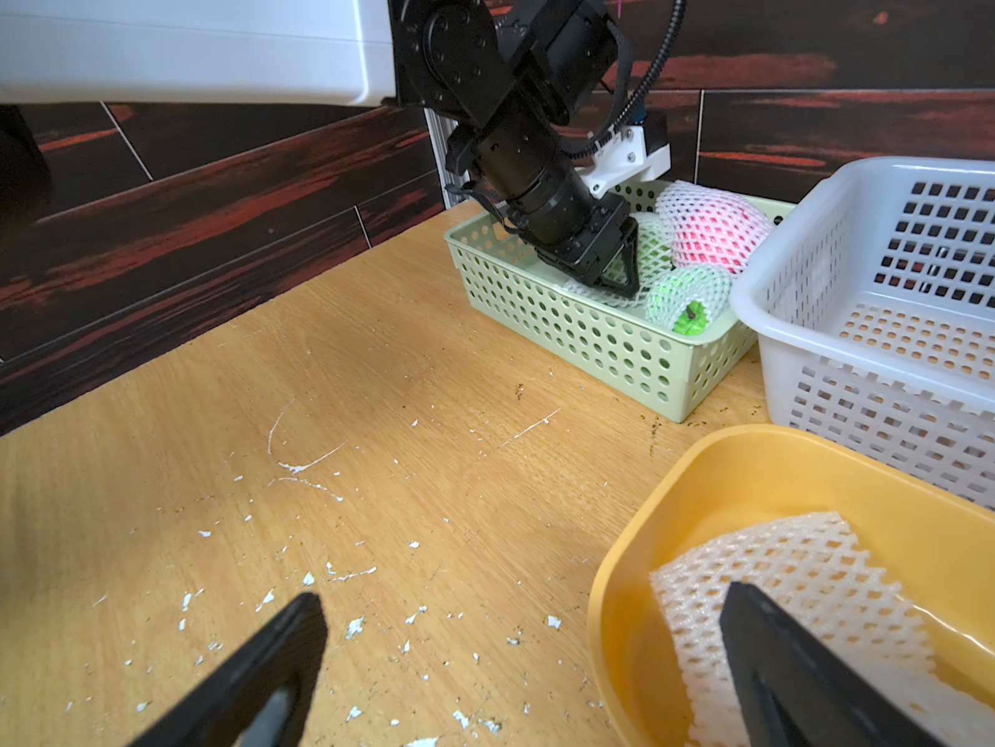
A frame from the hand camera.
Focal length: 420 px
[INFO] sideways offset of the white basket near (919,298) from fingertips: right 13.4 in
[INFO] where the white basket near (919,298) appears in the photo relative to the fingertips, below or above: above
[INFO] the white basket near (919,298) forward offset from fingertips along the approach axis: 11.3 in
